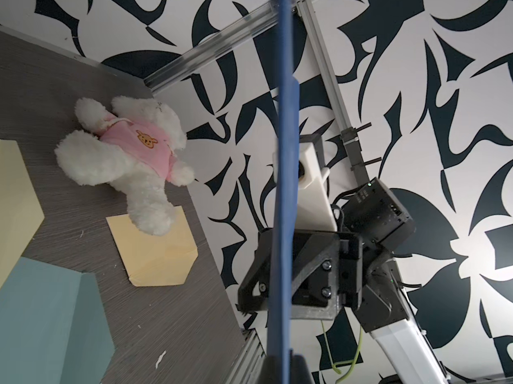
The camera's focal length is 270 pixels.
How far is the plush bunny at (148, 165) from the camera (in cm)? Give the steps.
Actual span ≈ 21.6 cm
Edge pixels: (75, 131), (188, 184)
Span in the image = √((188 − 75)² + (184 − 131)²) = 125 px
Depth = focal length × actual span ÷ span in the image = 270 × 21.6 ÷ 125 = 46.7 cm
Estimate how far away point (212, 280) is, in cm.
73.4
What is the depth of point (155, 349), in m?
0.497
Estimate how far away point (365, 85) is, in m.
0.676
